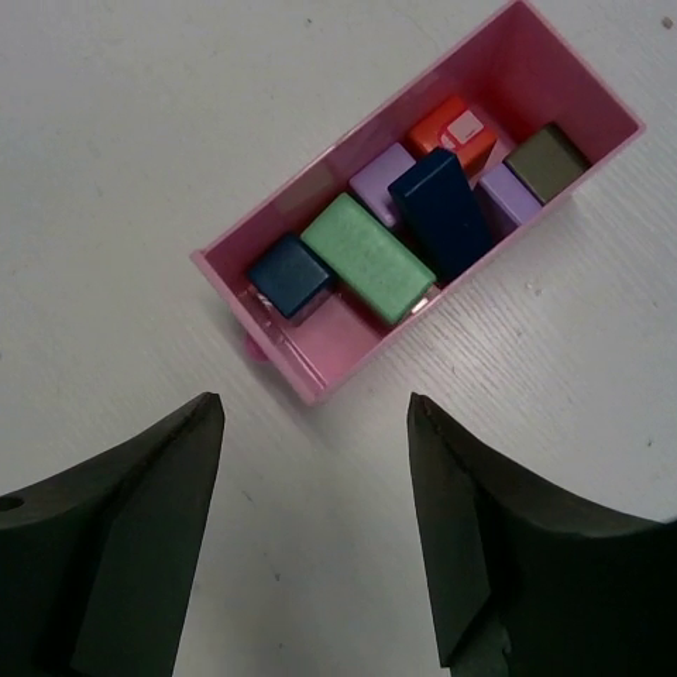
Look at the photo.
Query: If the arm must approach the green block at pixel (380, 268) from the side without crossing over the purple block at pixel (511, 205) in the image, should it come from the left or right?
Result: Left
Query: Taking horizontal pixel position as a number rising toward the right, does the purple block at pixel (511, 205) score lower than the green block at pixel (380, 268)?
Result: No
